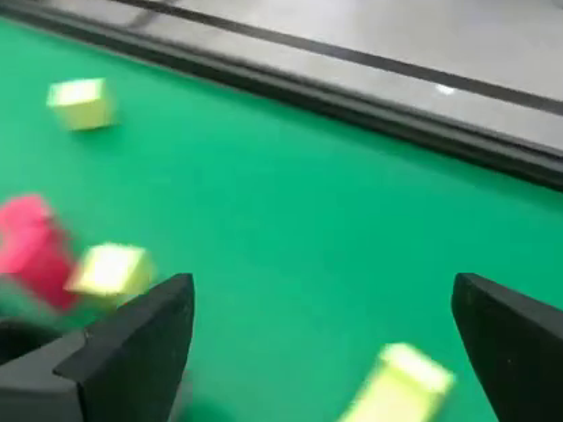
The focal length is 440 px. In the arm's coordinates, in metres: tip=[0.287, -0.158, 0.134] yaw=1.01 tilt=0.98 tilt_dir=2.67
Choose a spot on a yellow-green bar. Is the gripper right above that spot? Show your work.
Yellow-green bar: at (385, 403)
Where the gripper would land: (341, 411)
Error right in the picture ≈ 0.021 m
Error up in the picture ≈ 0.000 m
Picture right, in the arm's axes = (cos(yaw), sin(yaw)) = (cos(1.01), sin(1.01)) = (0.532, 0.847)
Picture up, in the arm's axes = (-sin(yaw), cos(yaw)) = (-0.847, 0.532)
Move = error right * picture right + error up * picture up = 0.021 * (0.532, 0.847) + 0.000 * (-0.847, 0.532) = (0.011, 0.018) m
New position = tip + move = (0.287, -0.158) + (0.011, 0.018) = (0.298, -0.140) m
Distance to move = sqrt(0.011^2 + 0.018^2) = 0.021 m
Lined up (within 0.02 m)? 0.021 >= 0.02, so no
